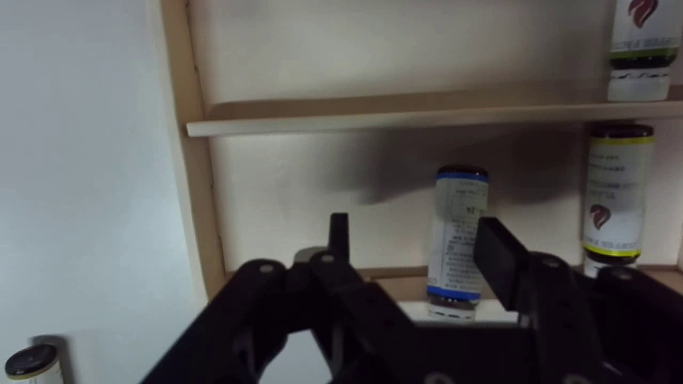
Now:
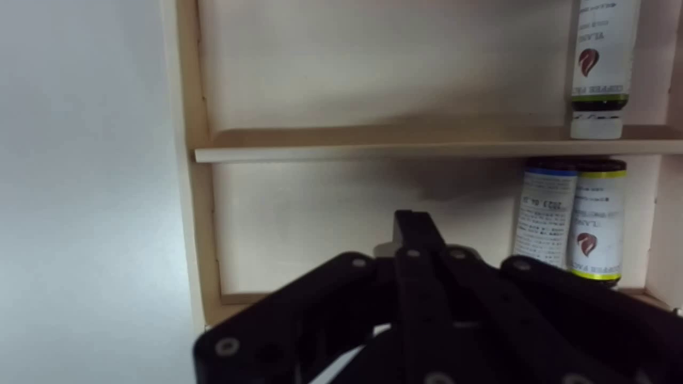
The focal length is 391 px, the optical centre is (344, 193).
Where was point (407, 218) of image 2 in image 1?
on the gripper
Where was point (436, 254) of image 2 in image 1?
on the gripper
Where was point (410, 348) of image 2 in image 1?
on the gripper
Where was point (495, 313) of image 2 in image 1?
on the gripper
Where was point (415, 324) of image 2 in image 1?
on the gripper
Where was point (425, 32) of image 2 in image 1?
out of view
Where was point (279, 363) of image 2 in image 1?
on the gripper
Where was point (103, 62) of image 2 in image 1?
out of view
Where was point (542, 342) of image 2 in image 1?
on the gripper
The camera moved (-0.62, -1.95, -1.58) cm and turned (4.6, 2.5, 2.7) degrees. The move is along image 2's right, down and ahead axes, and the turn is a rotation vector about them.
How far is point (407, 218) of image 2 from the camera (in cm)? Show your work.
In image 1: it moves with the camera, so can't triangulate
Depth by eye ≈ 15.8 cm
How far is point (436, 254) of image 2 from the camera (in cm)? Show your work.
In image 1: it moves with the camera, so can't triangulate
Depth by eye ≈ 12.9 cm
